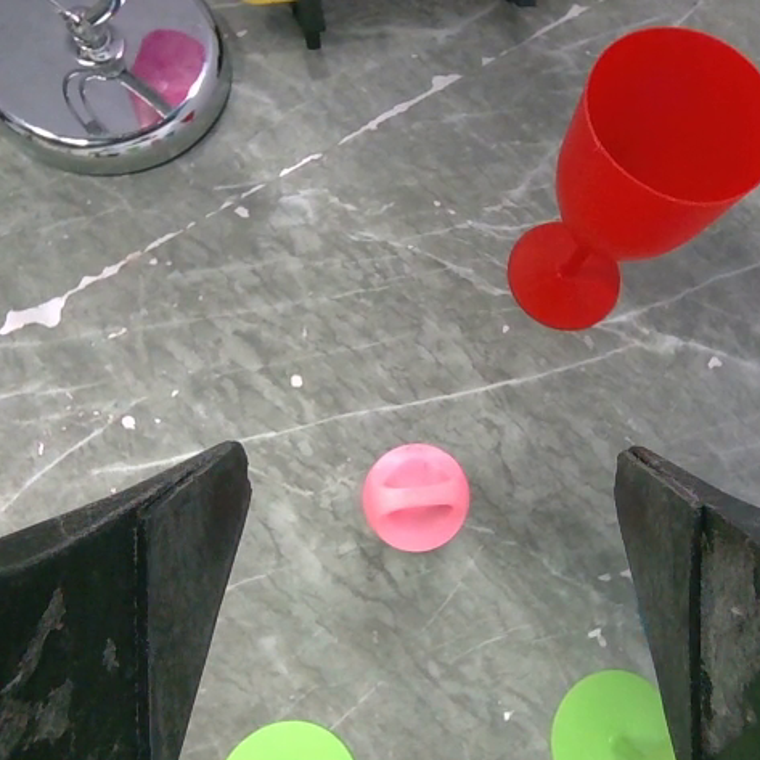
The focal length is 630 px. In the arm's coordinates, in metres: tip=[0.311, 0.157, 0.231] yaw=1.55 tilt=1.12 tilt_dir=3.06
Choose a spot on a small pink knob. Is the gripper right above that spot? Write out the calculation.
Small pink knob: at (416, 486)
Where the gripper would land: (413, 481)
Offset right in the image ≈ 0.001 m
Offset up in the image ≈ -0.002 m
Image right, in the arm's axes = (cos(yaw), sin(yaw)) = (cos(1.55), sin(1.55)) = (0.021, 1.000)
Image up, in the arm's axes = (-sin(yaw), cos(yaw)) = (-1.000, 0.021)
Move = offset right · image right + offset up · image up = 0.001 · (0.021, 1.000) + (-0.002) · (-1.000, 0.021) = (0.002, 0.001) m
New position = tip + move = (0.311, 0.157) + (0.002, 0.001) = (0.313, 0.158) m
Length of the move = √(0.002² + 0.001²) = 0.002 m
Lined up (within 0.02 m)? 0.002 < 0.02, so yes
